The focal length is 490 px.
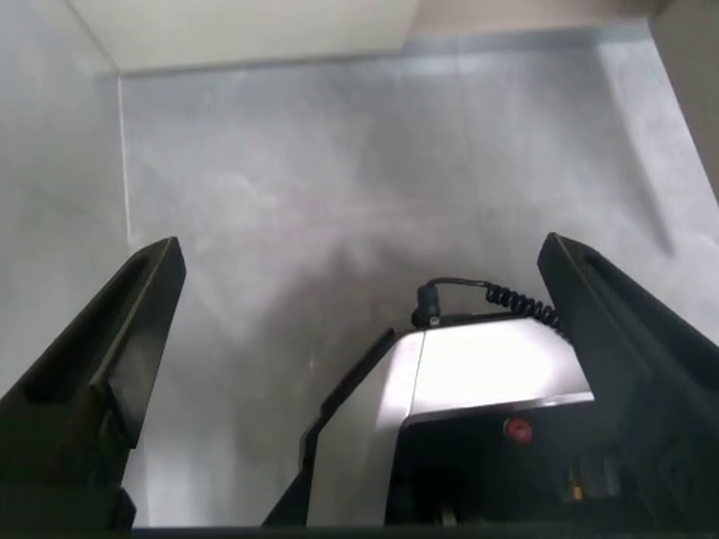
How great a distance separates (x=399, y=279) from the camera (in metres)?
0.792

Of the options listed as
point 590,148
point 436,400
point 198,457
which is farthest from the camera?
point 590,148

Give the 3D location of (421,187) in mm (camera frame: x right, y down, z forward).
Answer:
(101, -134, 815)

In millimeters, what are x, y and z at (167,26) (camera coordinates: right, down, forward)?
(-237, -299, 583)

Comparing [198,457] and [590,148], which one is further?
[590,148]

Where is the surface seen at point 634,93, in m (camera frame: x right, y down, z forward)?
(0.482, -0.310, 0.885)

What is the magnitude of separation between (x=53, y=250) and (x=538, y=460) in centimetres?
57.6

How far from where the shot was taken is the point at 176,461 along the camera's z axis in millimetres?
719

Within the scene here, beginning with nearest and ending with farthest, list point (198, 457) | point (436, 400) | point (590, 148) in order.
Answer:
1. point (436, 400)
2. point (198, 457)
3. point (590, 148)

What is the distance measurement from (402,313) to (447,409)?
266 millimetres

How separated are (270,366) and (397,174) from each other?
37.3 centimetres

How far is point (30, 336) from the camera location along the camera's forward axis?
441 millimetres

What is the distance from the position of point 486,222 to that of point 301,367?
38.3 cm

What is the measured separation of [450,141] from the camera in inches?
32.70

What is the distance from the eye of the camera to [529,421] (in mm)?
540

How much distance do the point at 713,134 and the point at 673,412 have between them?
2.531 feet

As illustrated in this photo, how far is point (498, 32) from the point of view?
2.382 ft

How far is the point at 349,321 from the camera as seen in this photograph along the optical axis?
77.5 centimetres

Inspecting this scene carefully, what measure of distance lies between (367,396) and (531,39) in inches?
25.01

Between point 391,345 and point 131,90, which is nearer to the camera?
point 391,345

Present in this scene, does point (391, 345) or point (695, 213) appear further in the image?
point (695, 213)

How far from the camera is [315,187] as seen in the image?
79.2cm

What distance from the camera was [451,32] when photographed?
0.705 meters
